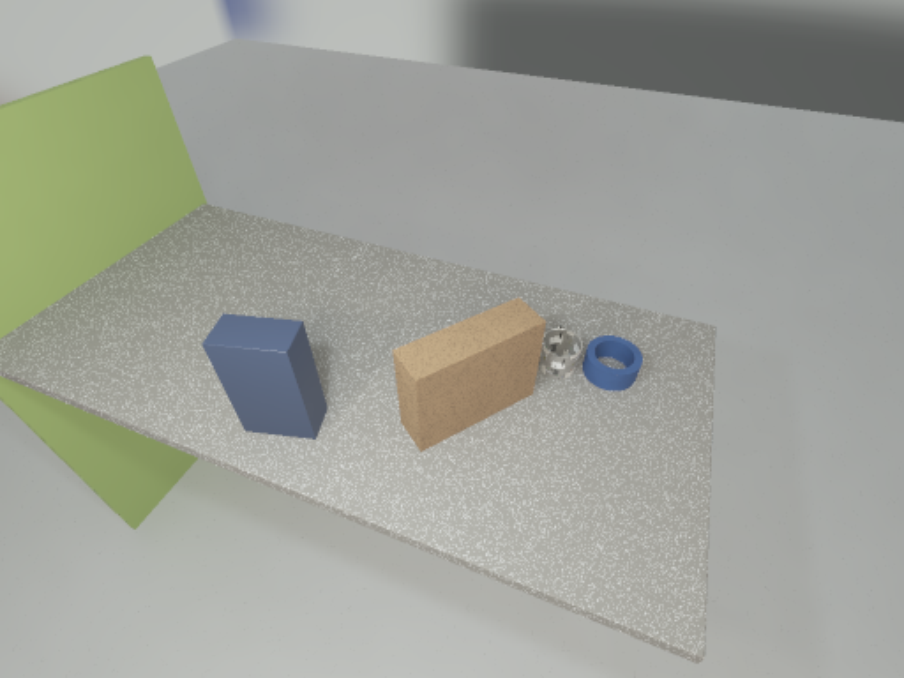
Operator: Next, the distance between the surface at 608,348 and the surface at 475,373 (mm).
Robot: 348
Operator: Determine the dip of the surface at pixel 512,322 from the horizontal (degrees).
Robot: 0
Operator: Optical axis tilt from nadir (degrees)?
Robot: 45
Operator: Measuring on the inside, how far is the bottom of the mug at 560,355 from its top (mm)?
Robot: 65
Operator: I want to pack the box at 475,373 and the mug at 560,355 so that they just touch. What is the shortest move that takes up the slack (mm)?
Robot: 47
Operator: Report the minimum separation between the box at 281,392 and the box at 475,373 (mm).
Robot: 142
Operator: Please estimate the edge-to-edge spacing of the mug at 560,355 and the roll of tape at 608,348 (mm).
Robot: 12
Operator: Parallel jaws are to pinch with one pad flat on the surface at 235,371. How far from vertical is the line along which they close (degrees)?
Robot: 90
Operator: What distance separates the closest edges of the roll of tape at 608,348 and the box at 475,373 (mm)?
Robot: 118
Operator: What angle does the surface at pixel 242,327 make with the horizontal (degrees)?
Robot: 0
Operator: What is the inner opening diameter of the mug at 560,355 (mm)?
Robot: 72
